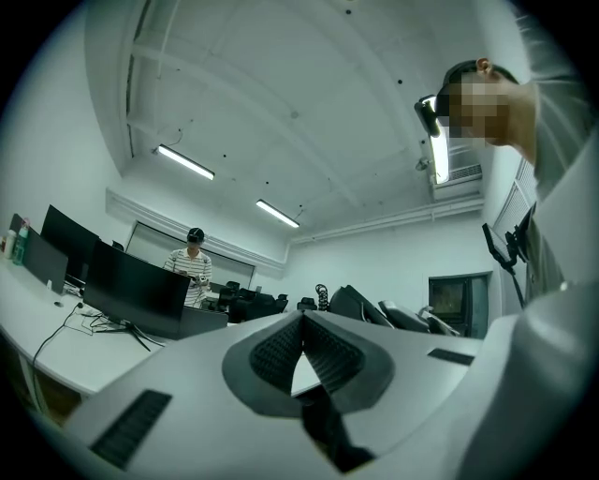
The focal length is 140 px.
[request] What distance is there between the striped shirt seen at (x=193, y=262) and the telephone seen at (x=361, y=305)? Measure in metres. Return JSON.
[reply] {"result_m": 1.69}
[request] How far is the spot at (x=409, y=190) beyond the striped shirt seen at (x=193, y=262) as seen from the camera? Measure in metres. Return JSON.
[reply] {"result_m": 1.15}
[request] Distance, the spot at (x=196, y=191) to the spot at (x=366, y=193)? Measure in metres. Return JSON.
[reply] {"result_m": 4.19}
